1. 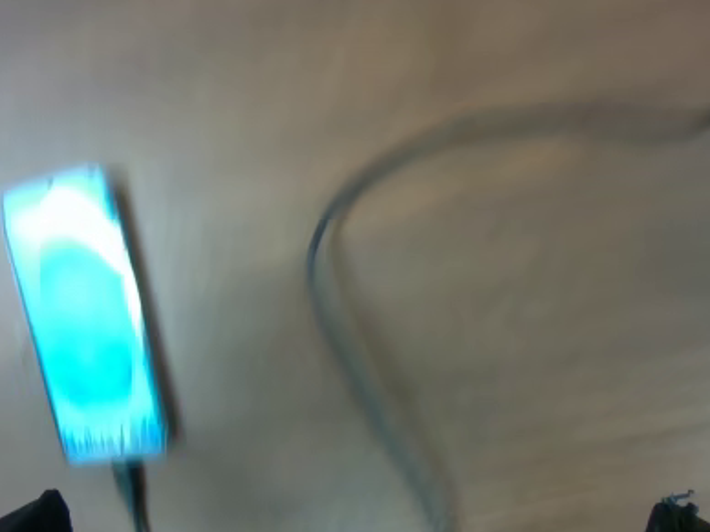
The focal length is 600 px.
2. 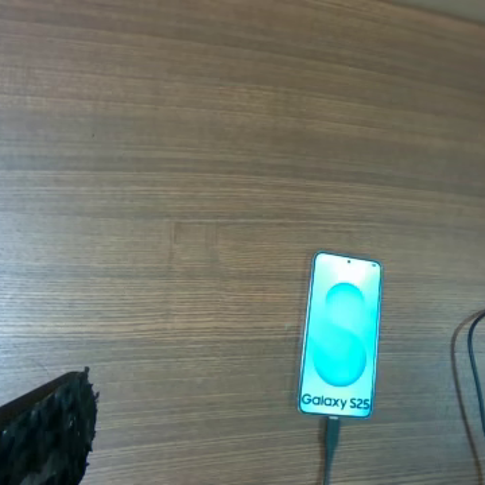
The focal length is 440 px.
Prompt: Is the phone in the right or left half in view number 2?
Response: right

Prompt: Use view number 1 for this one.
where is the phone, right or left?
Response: left

